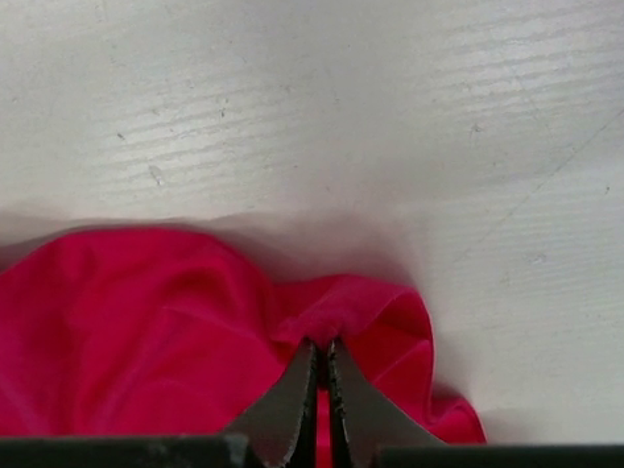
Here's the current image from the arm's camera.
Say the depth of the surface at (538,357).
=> Roughly 0.206 m.
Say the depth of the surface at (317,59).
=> Roughly 0.149 m.
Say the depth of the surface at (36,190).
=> Roughly 0.186 m.
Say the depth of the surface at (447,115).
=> Roughly 0.154 m.
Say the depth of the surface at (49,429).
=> Roughly 0.244 m.
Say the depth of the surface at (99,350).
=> Roughly 0.221 m.
